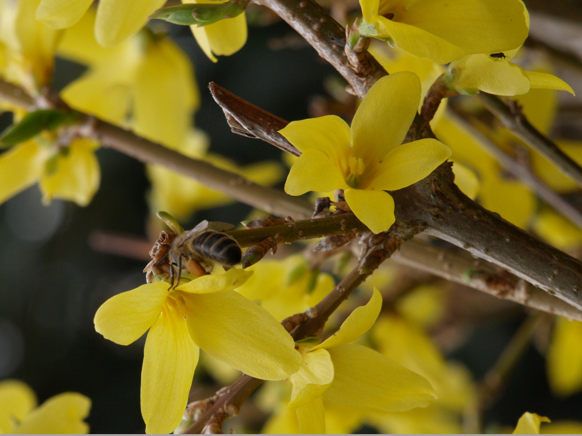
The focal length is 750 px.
The curled petal at (166, 372) — how wide is it in reality?
7 millimeters
Not the length, the width: how wide is the yellow forsythia flower at (193, 332)?
A. 44 millimeters
B. 14 millimeters
C. 25 millimeters
D. 8 millimeters
C
